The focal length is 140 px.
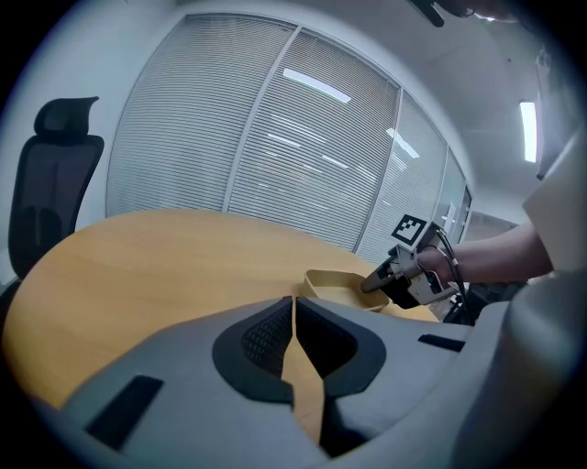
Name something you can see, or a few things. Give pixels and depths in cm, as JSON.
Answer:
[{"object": "container", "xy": [335, 282], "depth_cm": 31.6}]

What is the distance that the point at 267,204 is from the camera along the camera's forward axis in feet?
3.06

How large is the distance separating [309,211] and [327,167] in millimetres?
358

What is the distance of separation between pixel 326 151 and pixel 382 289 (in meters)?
0.98

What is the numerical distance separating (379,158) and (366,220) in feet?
1.89

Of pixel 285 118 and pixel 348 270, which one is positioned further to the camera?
pixel 285 118

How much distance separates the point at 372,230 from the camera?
1206 mm

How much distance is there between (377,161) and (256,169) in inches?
39.91

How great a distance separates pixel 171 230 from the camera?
12.73 inches

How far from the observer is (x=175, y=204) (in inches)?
30.47

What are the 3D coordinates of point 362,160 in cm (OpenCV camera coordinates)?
(55.9, -59.9, 99.7)

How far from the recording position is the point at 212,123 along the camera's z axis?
684mm

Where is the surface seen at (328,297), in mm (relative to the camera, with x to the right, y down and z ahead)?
(72, 136, 275)

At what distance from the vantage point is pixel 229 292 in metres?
0.21

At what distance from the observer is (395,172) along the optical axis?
3.566ft

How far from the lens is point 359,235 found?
3.931 feet

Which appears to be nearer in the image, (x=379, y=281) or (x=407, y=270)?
(x=407, y=270)

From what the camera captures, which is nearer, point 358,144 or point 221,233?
point 221,233
